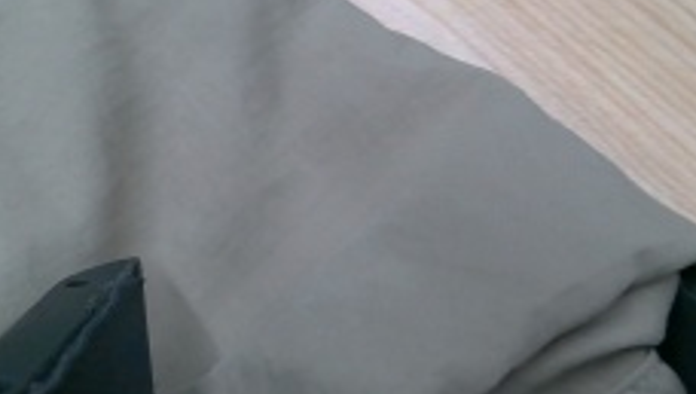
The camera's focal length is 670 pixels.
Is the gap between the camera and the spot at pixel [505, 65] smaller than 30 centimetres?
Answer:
yep
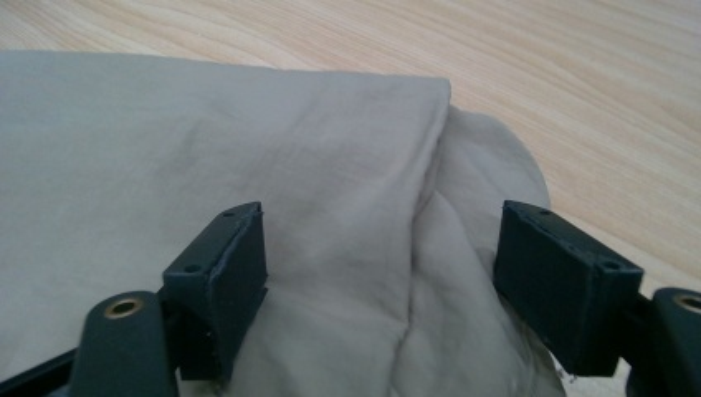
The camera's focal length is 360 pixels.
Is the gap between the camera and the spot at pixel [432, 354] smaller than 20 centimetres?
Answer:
yep
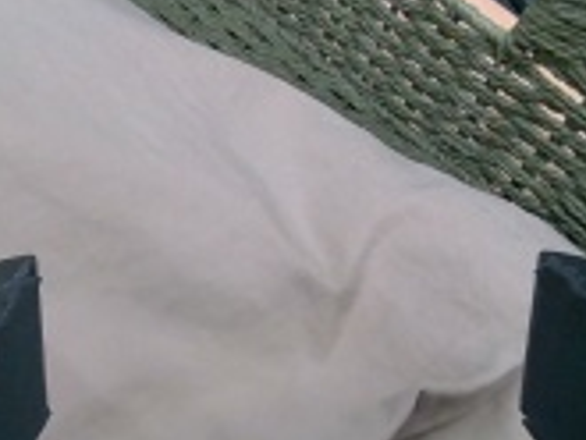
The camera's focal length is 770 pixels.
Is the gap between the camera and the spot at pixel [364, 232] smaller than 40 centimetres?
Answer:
yep
